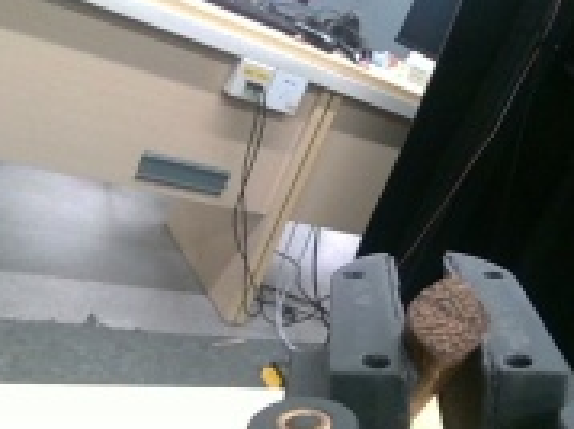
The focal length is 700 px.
Guess how far the point at <33, 200> is from the lens. In metres, please. -> It's 2.12 m away.
How far do you reckon the point at <1, 363> is from the point at <376, 216>? In metres, please. -> I get 0.85 m.
What depth does the camera see the point at <527, 174> at? In metres, please. -> Maybe 1.55 m.
What distance is the point at <8, 30> from the camera at? In metres, please. -> The point at <8, 30> sits about 1.35 m away.
For this image, determine the depth of the point at <40, 72>. In metres, please. -> 1.41 m, roughly.
Which has the lower depth value, the point at <1, 363> or the point at <376, 216>? -> Looks like the point at <1, 363>.
